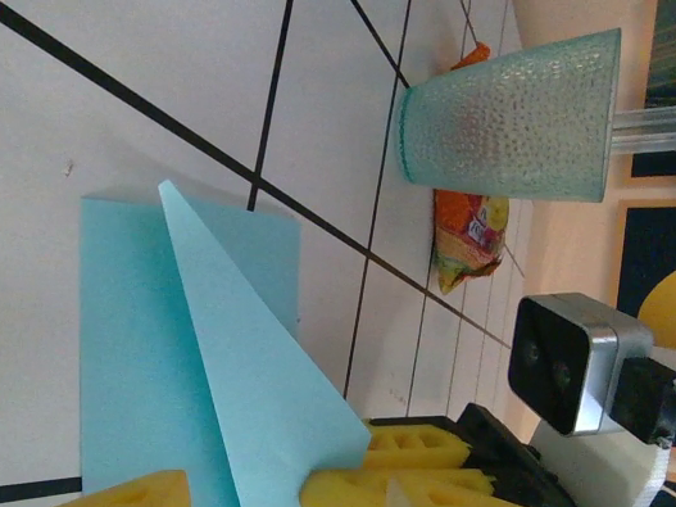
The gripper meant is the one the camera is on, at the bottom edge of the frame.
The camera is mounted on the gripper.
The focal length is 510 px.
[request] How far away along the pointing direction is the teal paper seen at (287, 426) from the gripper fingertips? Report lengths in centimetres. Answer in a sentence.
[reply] The approach depth from the fingertips to the teal paper seen at (287, 426) is about 6cm.
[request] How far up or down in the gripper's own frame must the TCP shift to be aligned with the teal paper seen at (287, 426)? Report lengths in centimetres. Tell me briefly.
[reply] It's 4cm down in the gripper's frame.
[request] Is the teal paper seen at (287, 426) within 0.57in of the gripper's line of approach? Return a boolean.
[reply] false
